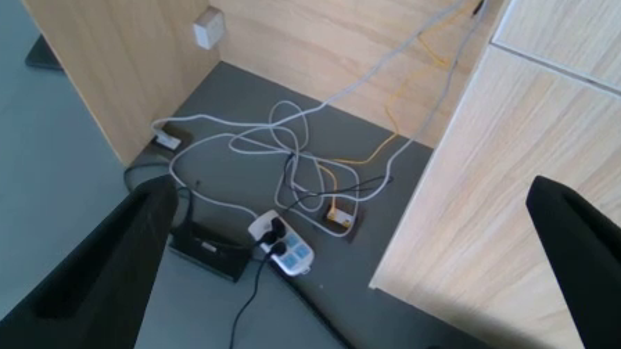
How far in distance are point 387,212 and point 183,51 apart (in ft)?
2.385

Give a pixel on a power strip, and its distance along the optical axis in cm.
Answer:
[283,244], 118.0 cm

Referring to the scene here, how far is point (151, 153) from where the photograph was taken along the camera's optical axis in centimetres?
131.9

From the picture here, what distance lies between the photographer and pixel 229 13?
52.59 inches

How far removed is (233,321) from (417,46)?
31.74 inches

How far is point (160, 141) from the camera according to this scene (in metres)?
1.325

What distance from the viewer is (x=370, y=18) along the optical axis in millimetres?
1130

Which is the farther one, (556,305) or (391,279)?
(391,279)

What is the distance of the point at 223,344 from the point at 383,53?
823 millimetres

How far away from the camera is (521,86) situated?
0.499 m

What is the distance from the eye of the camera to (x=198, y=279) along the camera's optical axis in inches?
45.33

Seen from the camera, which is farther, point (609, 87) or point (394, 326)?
point (394, 326)

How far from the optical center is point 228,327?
3.593ft

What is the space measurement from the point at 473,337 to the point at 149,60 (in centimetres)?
107.7

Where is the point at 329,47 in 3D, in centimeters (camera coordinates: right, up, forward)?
(5.0, 33.9, 125.9)

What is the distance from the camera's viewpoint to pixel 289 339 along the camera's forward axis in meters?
1.087

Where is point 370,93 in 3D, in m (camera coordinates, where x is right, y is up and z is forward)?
(0.169, 0.227, 1.308)

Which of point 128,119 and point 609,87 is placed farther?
point 128,119
